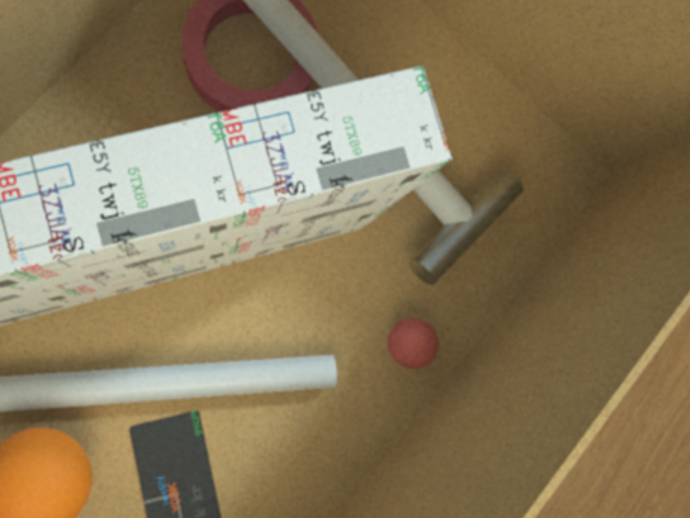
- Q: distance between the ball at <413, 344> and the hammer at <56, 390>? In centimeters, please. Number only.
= 26.2
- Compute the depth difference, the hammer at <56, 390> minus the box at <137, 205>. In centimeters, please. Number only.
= 14.7
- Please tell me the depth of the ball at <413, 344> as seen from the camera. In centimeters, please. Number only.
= 48.9
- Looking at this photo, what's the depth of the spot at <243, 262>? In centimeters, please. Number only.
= 51.0
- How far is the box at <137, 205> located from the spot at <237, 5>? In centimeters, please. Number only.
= 28.5
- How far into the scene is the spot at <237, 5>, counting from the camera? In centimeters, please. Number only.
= 52.0
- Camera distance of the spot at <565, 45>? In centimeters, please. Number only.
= 49.9
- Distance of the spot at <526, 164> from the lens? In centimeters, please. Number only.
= 57.0
